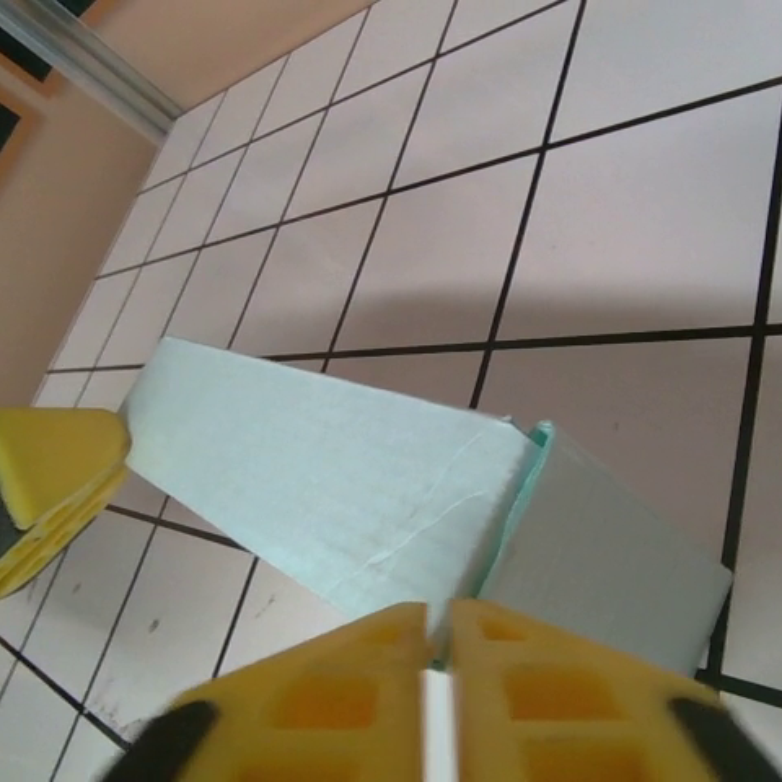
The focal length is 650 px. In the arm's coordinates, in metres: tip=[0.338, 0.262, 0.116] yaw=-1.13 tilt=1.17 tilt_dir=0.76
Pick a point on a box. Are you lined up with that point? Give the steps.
Box: at (315, 473)
Where the gripper would land if lowered vertically: (688, 718)
Offset right in the picture ~ -0.030 m
Offset up in the picture ~ 0.036 m
Picture right, in the arm's axes = (cos(yaw), sin(yaw)) = (cos(-1.13), sin(-1.13)) = (0.427, -0.904)
Picture up, in the arm's axes = (-sin(yaw), cos(yaw)) = (0.904, 0.427)
Move = offset right * picture right + offset up * picture up = -0.030 * (0.427, -0.904) + 0.036 * (0.904, 0.427) = (0.020, 0.042) m
Target = tip + move = (0.338, 0.262) + (0.020, 0.042) = (0.358, 0.304) m
Length of the move = sqrt(0.020**2 + 0.042**2) = 0.047 m
Lined up (within 0.02 m)? 0.047 >= 0.02, so no
